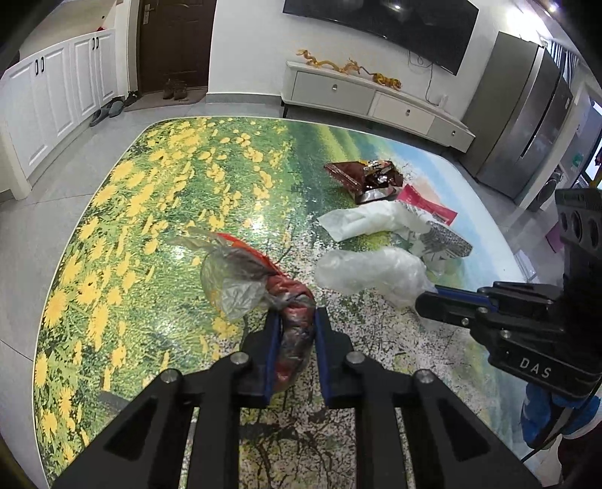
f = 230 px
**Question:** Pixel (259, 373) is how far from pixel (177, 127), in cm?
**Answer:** ~35.5 cm.

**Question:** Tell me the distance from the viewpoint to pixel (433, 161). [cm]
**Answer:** ~36.5 cm.

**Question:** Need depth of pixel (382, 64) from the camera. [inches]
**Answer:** ~52.4 in.

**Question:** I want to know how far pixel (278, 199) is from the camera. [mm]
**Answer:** ~214 mm.

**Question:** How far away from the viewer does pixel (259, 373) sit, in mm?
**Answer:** ~75 mm.

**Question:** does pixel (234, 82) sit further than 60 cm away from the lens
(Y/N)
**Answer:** Y.

